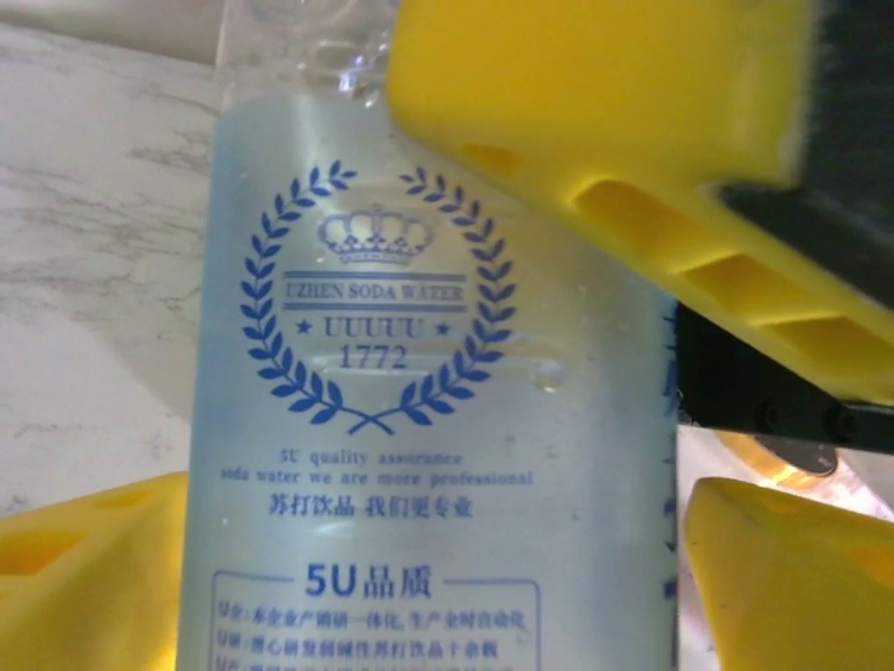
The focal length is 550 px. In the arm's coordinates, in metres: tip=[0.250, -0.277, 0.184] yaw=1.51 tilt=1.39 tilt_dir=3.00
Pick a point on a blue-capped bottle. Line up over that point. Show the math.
Blue-capped bottle: at (433, 467)
Going straight down, the gripper lands at: (450, 503)
Error right in the image ~ -0.014 m
Error up in the image ~ -0.015 m, ignoring height (the point only appears above the landing spot because of the viewpoint)
Image right, in the arm's axes = (cos(yaw), sin(yaw)) = (cos(1.51), sin(1.51)) = (0.061, 0.998)
Image up, in the arm's axes = (-sin(yaw), cos(yaw)) = (-0.998, 0.061)
Move = error right * image right + error up * image up = -0.014 * (0.061, 0.998) + (-0.015) * (-0.998, 0.061) = (0.014, -0.015) m
Target = tip + move = (0.250, -0.277) + (0.014, -0.015) = (0.264, -0.292) m
Distance to move = sqrt(0.014**2 + (-0.015)**2) = 0.021 m
Lined up to begin with (within 0.02 m)? 0.021 >= 0.02, so no
